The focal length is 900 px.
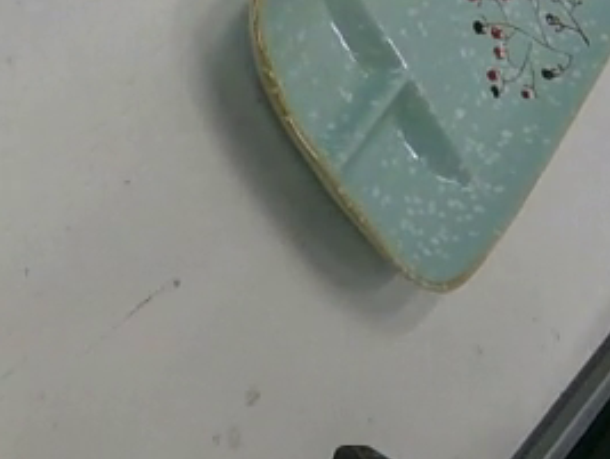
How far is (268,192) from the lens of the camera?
313mm

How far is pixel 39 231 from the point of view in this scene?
0.816 feet

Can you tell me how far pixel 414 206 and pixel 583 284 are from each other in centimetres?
14.2

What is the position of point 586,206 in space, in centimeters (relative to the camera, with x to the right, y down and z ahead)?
(12.7, -0.8, 45.2)

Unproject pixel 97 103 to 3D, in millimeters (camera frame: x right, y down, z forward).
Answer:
(-62, -38, 268)

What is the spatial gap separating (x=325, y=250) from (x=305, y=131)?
0.054 m

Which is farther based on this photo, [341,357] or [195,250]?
[341,357]

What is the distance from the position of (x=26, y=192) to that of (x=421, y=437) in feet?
0.613

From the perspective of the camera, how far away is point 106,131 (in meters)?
0.270

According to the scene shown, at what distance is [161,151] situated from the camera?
283mm

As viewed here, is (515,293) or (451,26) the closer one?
(451,26)

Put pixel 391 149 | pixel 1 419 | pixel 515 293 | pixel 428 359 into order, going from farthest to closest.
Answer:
1. pixel 515 293
2. pixel 428 359
3. pixel 391 149
4. pixel 1 419

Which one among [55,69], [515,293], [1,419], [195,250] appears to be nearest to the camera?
[1,419]

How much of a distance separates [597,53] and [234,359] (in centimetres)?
22.1

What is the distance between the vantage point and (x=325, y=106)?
0.319m

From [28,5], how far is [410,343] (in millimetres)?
188

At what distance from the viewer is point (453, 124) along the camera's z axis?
36.9cm

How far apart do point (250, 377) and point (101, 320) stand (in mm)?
60

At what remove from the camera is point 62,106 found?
0.853 ft

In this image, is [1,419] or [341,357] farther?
[341,357]

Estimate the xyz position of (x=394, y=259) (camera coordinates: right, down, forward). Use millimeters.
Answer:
(29, 11, 313)

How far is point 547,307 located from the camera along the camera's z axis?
42.2cm

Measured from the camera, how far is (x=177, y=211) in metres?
0.284
